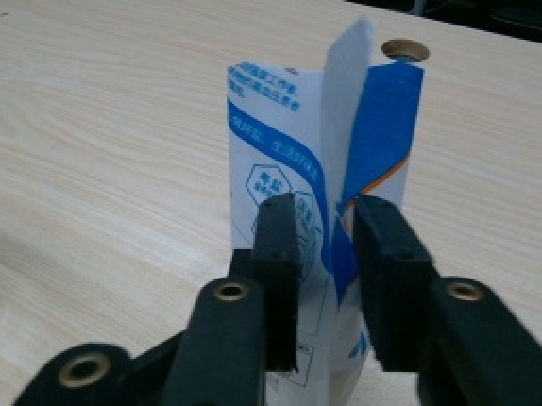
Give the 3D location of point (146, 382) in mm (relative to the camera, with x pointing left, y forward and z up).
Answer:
(19, 65, -28)

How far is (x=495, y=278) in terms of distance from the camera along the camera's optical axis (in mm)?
248

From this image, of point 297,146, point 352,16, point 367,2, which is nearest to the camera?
point 297,146

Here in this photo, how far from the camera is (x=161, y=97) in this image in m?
0.370

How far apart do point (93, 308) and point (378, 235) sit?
0.677 feet

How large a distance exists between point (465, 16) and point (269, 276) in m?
1.844

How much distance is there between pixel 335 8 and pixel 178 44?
194 millimetres

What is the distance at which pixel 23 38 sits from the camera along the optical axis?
0.441 meters

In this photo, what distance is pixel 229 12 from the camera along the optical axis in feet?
1.566

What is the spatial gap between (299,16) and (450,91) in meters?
0.201

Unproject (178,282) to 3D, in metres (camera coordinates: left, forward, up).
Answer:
(0.055, 0.249, -0.048)

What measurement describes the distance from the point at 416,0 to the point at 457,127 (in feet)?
4.503

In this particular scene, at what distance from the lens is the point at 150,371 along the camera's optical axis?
6.6 centimetres

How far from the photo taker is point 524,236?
0.880 ft

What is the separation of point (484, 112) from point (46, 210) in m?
0.362

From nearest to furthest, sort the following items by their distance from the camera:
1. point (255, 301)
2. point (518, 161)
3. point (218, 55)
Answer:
point (255, 301) < point (518, 161) < point (218, 55)

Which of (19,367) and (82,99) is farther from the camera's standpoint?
(82,99)

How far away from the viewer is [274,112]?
0.324 feet

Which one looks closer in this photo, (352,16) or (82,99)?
(82,99)

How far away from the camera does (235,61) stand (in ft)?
1.340

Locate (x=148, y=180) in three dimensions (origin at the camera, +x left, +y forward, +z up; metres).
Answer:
(0.089, 0.304, 0.017)

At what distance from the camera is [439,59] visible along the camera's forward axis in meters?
0.415

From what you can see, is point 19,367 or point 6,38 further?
point 6,38
